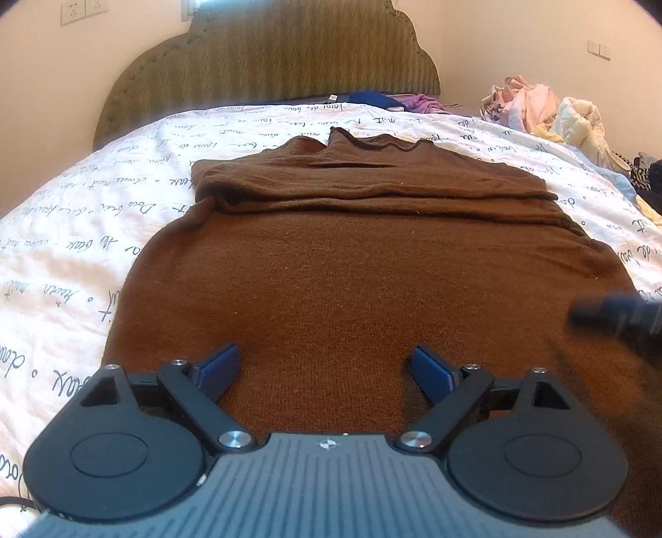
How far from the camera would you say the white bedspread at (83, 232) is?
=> 0.223 m.
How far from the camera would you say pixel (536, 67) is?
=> 1.261 m.
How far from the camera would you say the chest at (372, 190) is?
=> 0.282 m.
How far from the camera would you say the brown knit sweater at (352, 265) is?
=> 0.200 m.
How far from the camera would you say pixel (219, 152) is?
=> 0.387 m.
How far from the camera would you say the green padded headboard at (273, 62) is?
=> 1.003 m.
